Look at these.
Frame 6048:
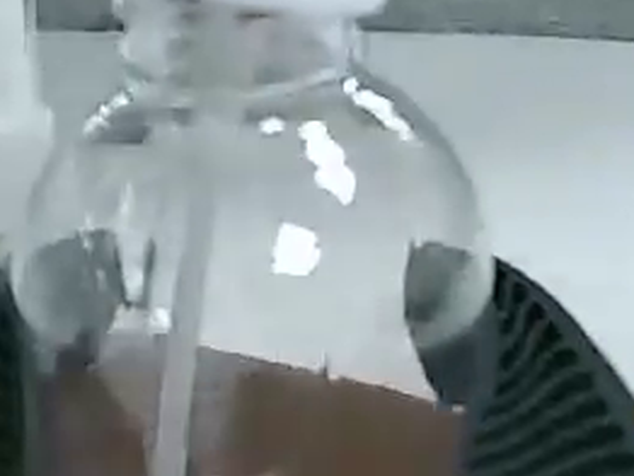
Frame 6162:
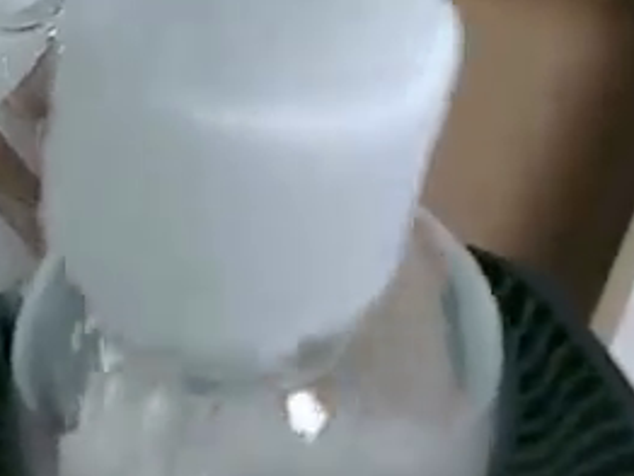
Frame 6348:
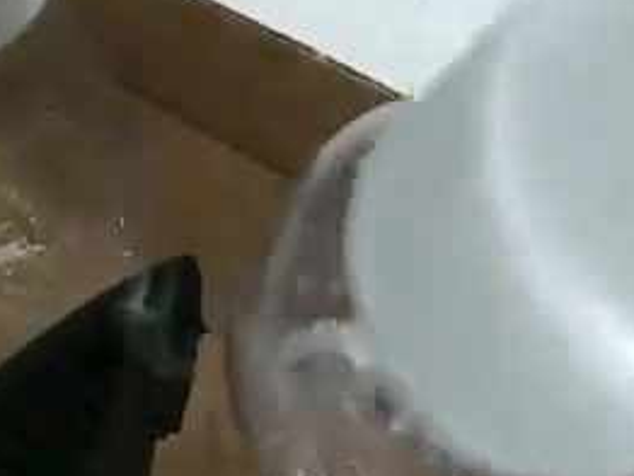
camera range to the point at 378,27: 18.4 cm
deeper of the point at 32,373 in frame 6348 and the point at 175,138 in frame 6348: the point at 175,138 in frame 6348
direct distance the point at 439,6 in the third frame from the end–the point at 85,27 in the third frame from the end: 14.4 cm
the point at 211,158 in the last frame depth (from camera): 18.3 cm
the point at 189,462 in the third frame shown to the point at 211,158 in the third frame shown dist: 4.9 cm
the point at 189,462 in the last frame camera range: 17.4 cm
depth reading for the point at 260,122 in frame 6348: 17.1 cm
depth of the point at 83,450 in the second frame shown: 10.2 cm
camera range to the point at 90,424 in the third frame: 10.6 cm
